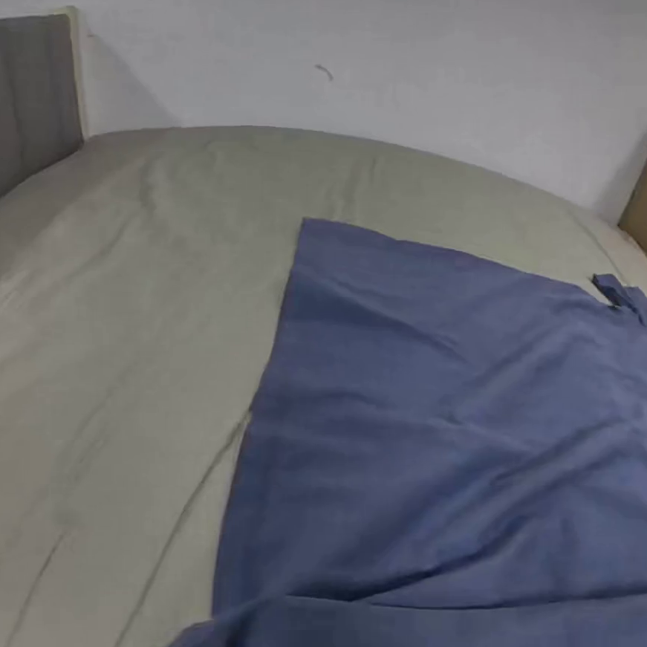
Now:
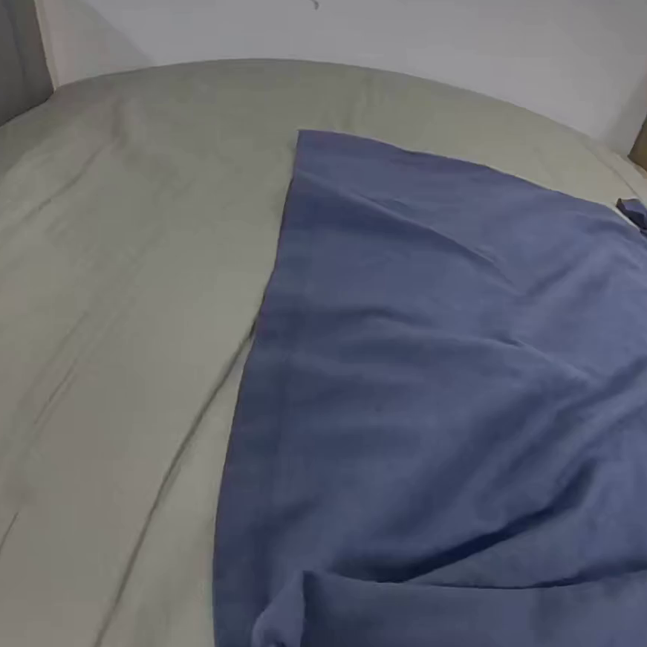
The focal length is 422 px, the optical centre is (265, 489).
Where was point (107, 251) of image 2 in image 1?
[136, 324]
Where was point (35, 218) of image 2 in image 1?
[71, 281]
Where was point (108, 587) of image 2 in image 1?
[133, 595]
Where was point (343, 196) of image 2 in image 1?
[335, 287]
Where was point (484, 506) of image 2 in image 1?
[420, 552]
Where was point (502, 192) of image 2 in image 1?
[478, 278]
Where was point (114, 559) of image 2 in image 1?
[138, 575]
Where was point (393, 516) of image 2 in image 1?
[348, 556]
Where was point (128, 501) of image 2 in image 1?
[151, 533]
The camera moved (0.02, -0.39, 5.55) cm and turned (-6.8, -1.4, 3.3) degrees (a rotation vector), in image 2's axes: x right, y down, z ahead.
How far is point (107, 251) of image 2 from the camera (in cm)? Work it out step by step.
In image 1: (136, 324)
Lens distortion: too large to triangulate
Depth by eye ~ 23.1 cm
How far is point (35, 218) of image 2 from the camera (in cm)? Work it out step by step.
In image 1: (71, 281)
Lens distortion: too large to triangulate
Depth by eye ~ 26.0 cm
